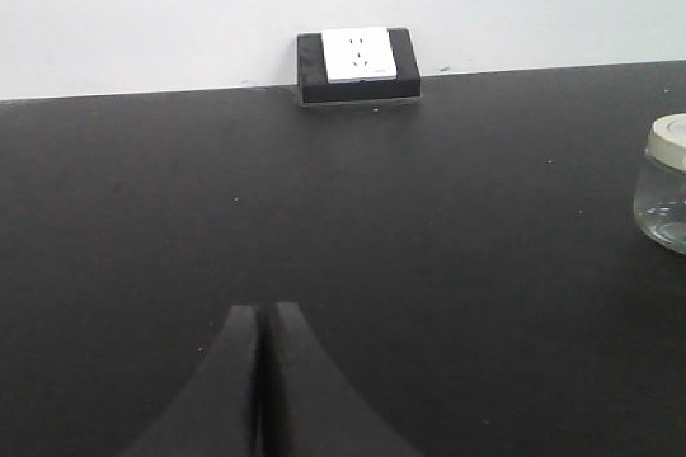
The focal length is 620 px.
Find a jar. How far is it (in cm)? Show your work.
Pixel: (658, 207)
Opposite edges: (659, 118), (659, 243)
Size in the image = 243 - 118 = 125 px
True size: about 8.5 cm
Distance from the camera = focal length * true size / size in the image = 620 * 8.5 / 125 = 42.2 cm
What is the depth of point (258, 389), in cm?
9.0
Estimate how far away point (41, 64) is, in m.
0.828
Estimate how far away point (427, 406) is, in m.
0.314
